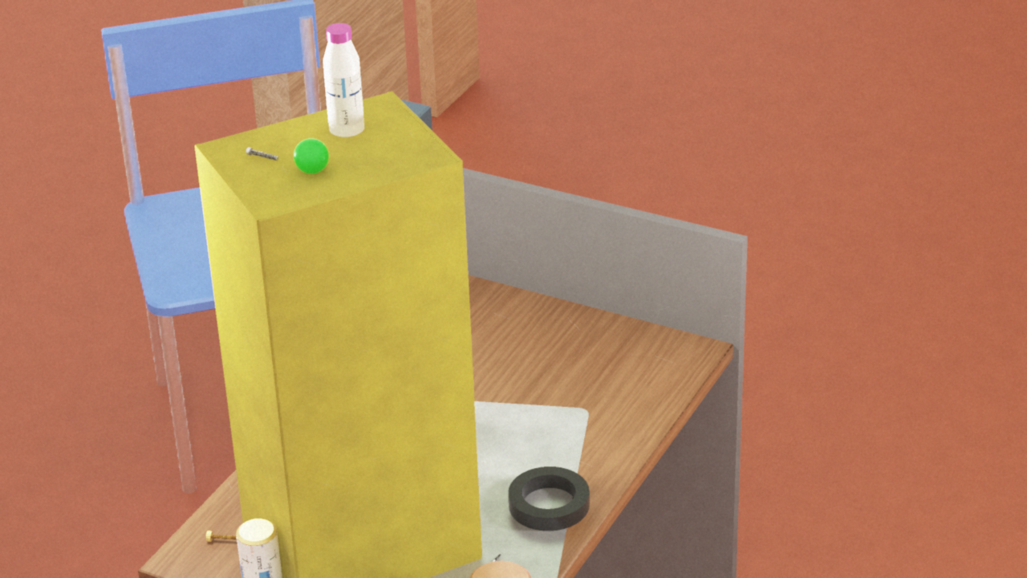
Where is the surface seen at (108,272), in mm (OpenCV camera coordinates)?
(-941, -38, 5185)

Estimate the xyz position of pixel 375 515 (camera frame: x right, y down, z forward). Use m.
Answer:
(-0.183, 0.299, 2.944)

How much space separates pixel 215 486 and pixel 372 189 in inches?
77.01

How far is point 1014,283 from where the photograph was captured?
5031mm

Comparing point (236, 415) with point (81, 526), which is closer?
point (236, 415)

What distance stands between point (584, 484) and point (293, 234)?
0.71 metres

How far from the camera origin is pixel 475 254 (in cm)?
363.8

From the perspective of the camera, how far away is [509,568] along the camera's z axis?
9.858 ft

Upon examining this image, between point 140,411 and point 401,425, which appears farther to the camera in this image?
point 140,411

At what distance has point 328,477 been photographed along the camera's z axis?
9.424 ft

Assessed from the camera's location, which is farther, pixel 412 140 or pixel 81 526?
pixel 81 526

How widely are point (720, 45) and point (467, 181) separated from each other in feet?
8.48

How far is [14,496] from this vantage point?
4.51 m

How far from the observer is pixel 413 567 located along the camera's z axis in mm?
3024

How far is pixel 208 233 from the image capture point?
2.84 metres

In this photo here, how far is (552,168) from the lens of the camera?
5512 millimetres

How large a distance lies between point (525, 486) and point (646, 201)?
227.2 cm
